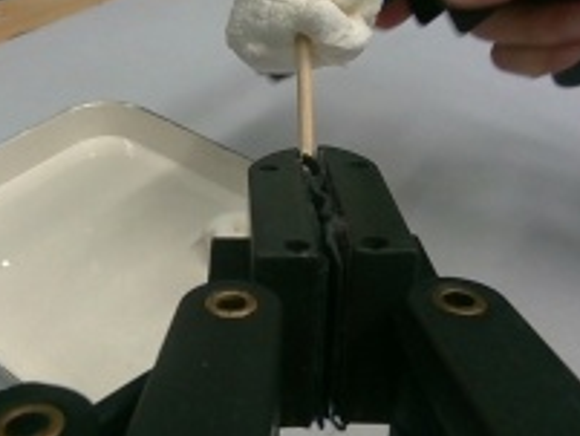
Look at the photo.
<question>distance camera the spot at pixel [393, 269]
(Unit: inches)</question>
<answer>3.2 inches</answer>
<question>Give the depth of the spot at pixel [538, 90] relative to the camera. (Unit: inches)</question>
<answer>17.3 inches</answer>
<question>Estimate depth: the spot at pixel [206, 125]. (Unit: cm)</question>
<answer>35.7 centimeters</answer>
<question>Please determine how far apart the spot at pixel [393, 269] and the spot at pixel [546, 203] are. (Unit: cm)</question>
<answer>28.8 centimeters</answer>
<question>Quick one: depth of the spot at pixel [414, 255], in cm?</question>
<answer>8.0 centimeters</answer>
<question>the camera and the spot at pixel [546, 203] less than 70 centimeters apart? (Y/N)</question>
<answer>Y</answer>
